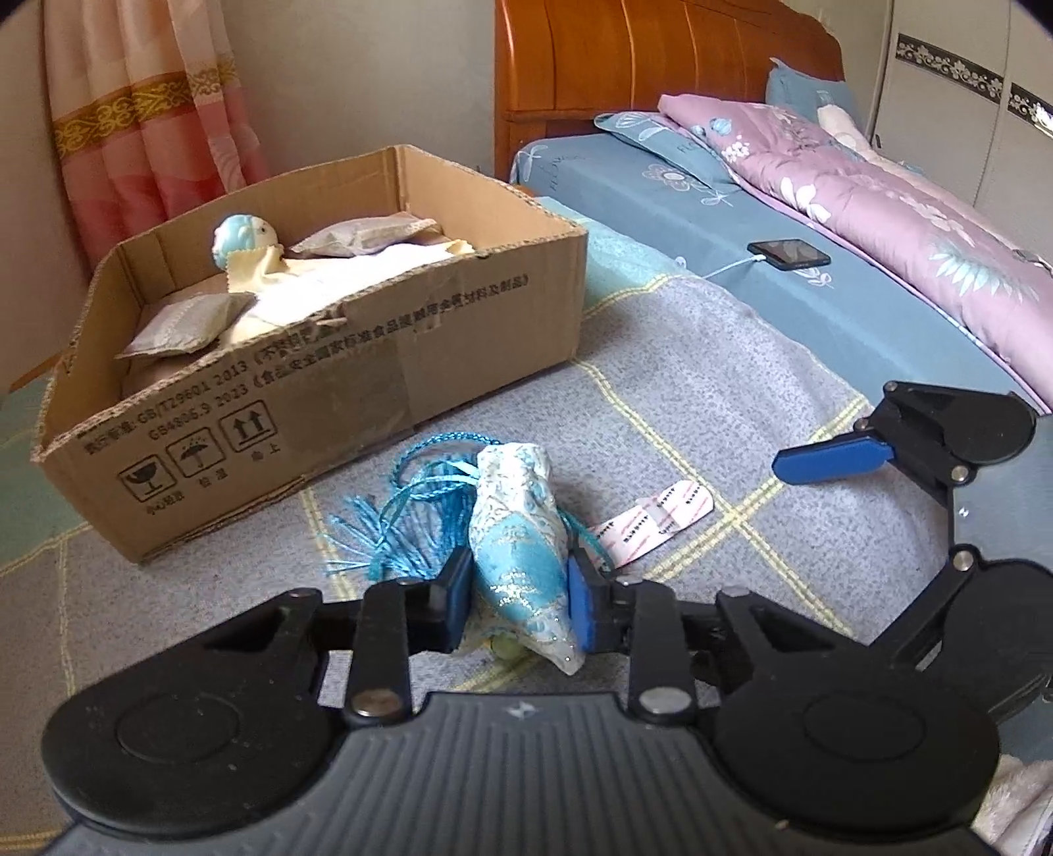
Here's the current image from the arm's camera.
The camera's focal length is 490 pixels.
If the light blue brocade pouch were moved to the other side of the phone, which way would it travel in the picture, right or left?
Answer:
right
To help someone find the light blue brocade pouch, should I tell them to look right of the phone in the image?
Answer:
no
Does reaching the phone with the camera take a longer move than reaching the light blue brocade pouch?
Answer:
yes
